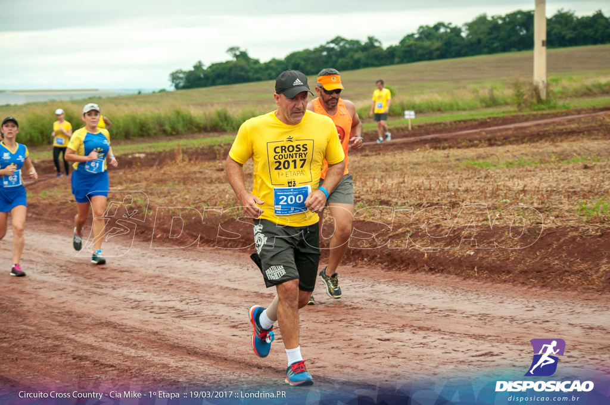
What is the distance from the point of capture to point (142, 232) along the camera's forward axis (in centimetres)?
1144

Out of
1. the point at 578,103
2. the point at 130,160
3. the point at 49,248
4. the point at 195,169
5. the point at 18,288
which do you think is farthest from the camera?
the point at 578,103

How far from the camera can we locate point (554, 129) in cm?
2098

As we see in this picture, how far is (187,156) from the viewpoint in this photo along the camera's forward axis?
22.1m

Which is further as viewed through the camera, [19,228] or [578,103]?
[578,103]

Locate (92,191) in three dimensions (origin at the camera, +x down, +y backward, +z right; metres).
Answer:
(-0.18, -9.31, -3.40)

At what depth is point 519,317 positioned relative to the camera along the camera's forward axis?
5.86 metres

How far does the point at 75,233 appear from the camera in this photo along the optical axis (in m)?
10.0

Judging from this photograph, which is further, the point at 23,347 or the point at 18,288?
the point at 18,288

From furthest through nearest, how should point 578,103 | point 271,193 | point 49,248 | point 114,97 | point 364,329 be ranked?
1. point 114,97
2. point 578,103
3. point 49,248
4. point 364,329
5. point 271,193

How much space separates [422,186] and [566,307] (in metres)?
5.41

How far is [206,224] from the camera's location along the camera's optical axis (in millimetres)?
10977

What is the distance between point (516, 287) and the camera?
6.87 m

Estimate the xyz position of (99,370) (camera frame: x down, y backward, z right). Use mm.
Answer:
(1427, -4953, -1746)

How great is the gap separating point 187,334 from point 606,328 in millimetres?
3986

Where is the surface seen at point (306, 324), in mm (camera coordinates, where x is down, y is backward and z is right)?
(1272, -6098, 16)

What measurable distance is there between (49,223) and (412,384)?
34.4 ft

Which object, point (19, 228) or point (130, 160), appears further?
point (130, 160)

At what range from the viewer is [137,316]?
656 centimetres

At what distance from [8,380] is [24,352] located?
2.38 feet

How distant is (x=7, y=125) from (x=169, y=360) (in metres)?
5.50

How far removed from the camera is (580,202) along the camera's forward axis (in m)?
8.66

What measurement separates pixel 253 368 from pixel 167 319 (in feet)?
5.98
